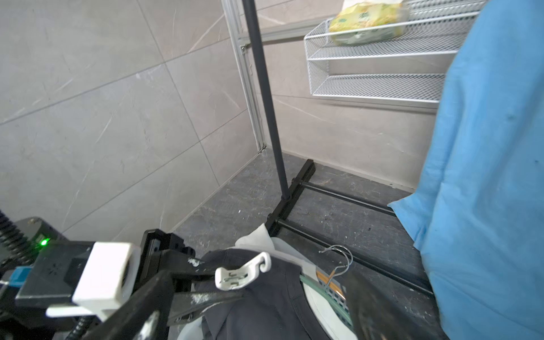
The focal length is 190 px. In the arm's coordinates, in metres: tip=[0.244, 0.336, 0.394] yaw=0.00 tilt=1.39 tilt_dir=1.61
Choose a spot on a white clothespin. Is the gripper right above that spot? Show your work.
White clothespin: at (231, 280)
Where the gripper would land: below the image
Error right in the image ≈ -0.040 m
Error up in the image ≈ 0.031 m
Image right, in the arm's axes = (cos(yaw), sin(yaw)) = (cos(0.00), sin(0.00)) = (1.000, 0.000)
Image up, in the arm's axes = (-sin(yaw), cos(yaw)) = (0.000, 1.000)
Move = error right × image right + error up × image up = -0.040 × (1.000, 0.000) + 0.031 × (0.000, 1.000) = (-0.040, 0.031) m
Target = tip + move = (0.244, 0.336) + (-0.040, 0.031) = (0.204, 0.367) m
Length of the move = √((-0.040)² + 0.031²) = 0.051 m
Lined up (within 0.02 m)? 0.051 ≥ 0.02, so no
